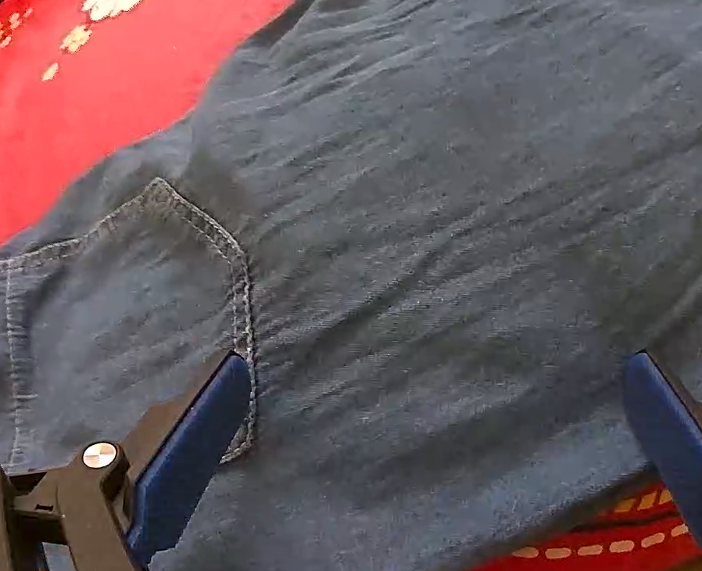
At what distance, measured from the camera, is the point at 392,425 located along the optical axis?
11.3 cm

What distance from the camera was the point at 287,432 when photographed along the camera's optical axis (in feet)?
0.395

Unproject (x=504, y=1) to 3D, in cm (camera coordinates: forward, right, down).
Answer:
(15.0, 5.4, -10.5)

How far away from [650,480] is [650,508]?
14 mm

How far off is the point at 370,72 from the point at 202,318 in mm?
98

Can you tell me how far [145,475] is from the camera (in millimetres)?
75

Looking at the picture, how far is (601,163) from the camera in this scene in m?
0.114

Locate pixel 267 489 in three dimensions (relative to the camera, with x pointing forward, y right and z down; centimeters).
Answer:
(11.6, -2.3, 5.3)

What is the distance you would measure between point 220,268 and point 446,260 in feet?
0.221

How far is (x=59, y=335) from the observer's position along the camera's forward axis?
0.152 metres

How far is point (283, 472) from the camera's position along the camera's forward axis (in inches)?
4.59

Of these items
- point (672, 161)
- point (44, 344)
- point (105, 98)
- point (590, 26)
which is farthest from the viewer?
point (105, 98)

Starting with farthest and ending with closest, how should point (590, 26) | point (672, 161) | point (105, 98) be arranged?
point (105, 98) → point (590, 26) → point (672, 161)

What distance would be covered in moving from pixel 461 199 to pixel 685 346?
7.0cm

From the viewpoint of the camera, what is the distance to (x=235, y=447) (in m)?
0.122

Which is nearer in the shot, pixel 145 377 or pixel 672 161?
pixel 672 161

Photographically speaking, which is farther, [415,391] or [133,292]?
[133,292]

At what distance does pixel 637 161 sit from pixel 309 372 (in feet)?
0.342

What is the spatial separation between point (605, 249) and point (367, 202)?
0.066 metres

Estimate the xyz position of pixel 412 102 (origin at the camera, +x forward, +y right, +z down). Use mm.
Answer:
(143, 18, -57)

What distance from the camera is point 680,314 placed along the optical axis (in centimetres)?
9.5

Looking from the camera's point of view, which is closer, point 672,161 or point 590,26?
point 672,161

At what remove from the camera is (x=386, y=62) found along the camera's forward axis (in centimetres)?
15.4
